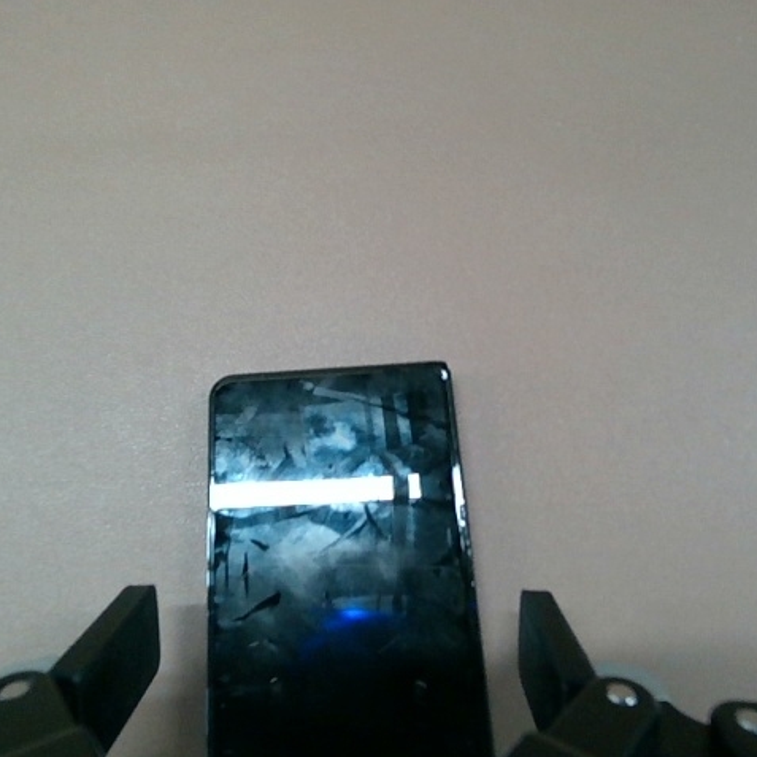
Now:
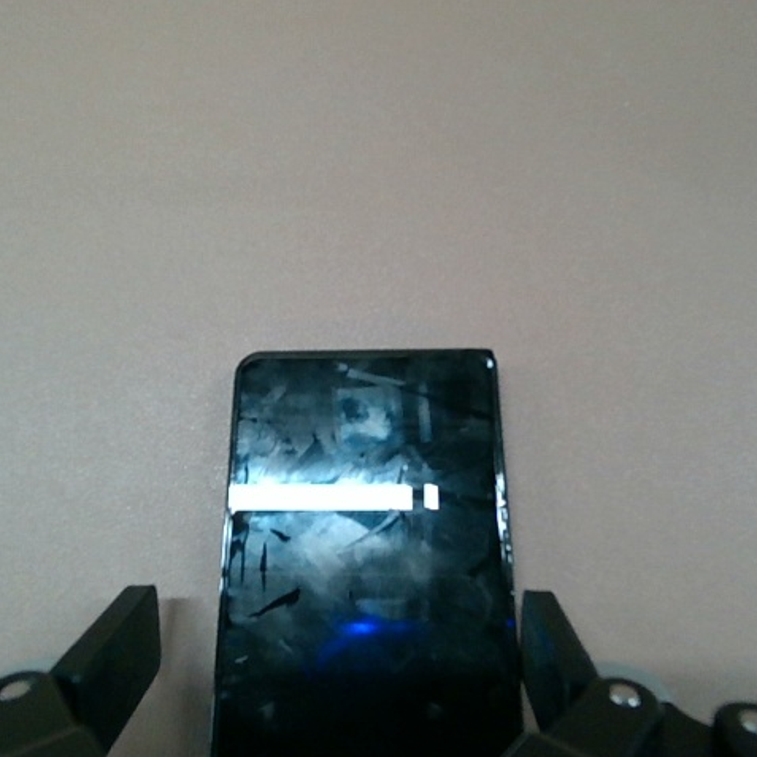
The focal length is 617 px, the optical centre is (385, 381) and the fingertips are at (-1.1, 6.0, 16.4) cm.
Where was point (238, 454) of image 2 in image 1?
[217, 472]
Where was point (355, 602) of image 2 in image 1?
[331, 601]
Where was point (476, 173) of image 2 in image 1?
[422, 193]
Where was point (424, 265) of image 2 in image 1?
[376, 284]
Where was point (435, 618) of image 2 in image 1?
[404, 611]
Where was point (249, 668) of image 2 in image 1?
[238, 668]
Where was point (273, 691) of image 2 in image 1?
[261, 687]
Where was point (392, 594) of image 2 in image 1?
[364, 591]
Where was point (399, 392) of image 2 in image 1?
[362, 406]
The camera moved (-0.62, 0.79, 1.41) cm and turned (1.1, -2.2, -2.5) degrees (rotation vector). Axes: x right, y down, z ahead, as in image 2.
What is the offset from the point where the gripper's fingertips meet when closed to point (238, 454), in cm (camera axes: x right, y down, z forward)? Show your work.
Match in image 1: (217, 472)
Lens distortion: small
With the camera's turn undone = (217, 472) rotated by (-1.1, 2.2, 2.5) degrees = (238, 476)
Shift in y = 476 − 454 = 22 px
Pixels from centre = 476 − 381 = 95 px
Depth = (focal length × move down − pixels from centre × move ahead) ÷ shift = (617 × 0.79 − 95 × 1.41) ÷ 22 = (487.43 − 133.95) ÷ 22 = 353.48 ÷ 22 = 16.1 cm
Right of the camera = (x − centre x) × depth ÷ focal length = (238 − 385) × 16.1 ÷ 617 = -3.8 cm
Down from the camera = (y − centre y) × depth ÷ focal length = (454 − 381) × 16.1 ÷ 617 = 1.9 cm
Offset = (right, down, depth) − fingertips = (-3.8, 1.9, 16.1) − (-1.1, 6.0, 16.4) = (-2.7, -4.1, -0.3) cm
Is that point where the fingertips would close? no
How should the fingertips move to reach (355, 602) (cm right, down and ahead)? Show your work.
Match in image 1: (331, 601)
Lens distortion: small, but the parallax is too slight for a reliable depth
Estimated depth ≈ 15.1 cm
Right of the camera = (x − centre x) × depth ÷ focal length = (355 − 385) × 15.1 ÷ 617 = -0.7 cm
Down from the camera = (y − centre y) × depth ÷ focal length = (602 − 381) × 15.1 ÷ 617 = 5.4 cm
Offset = (right, down, depth) − fingertips = (-0.7, 5.4, 15.1) − (-1.1, 6.0, 16.4) = (0.4, -0.6, -1.3) cm
Is that point where the fingertips would close? yes
